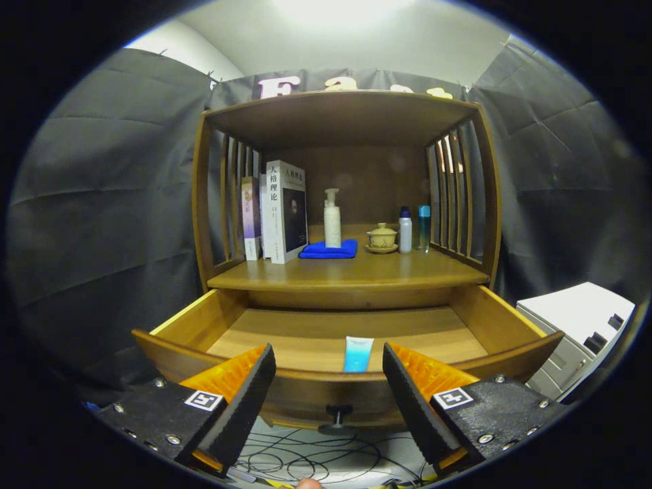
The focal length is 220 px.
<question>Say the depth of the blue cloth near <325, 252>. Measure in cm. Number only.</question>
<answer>54</answer>
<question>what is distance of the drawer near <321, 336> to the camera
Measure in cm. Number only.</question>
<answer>36</answer>
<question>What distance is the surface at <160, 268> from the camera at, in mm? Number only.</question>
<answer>776</answer>
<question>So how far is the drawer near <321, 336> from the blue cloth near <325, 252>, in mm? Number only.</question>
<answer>244</answer>
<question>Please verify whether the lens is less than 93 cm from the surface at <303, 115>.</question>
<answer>Yes.</answer>
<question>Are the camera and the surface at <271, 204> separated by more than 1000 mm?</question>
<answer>No.</answer>
